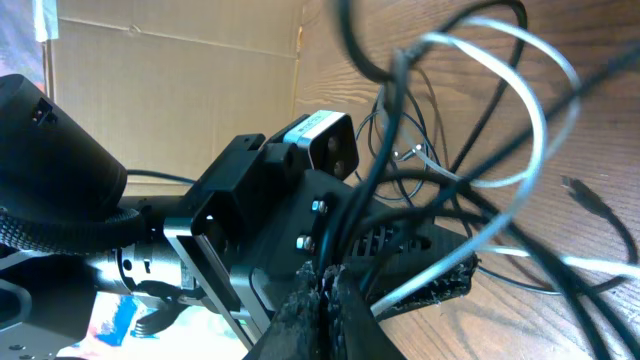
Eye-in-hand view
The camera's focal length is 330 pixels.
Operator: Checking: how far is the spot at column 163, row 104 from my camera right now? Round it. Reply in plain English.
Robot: Somewhere near 0.86 m.
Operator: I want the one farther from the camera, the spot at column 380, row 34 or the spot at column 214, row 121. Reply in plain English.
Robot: It would be the spot at column 214, row 121.
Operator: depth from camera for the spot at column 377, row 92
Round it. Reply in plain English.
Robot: About 0.50 m from the camera.
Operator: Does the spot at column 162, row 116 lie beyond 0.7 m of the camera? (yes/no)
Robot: Yes.
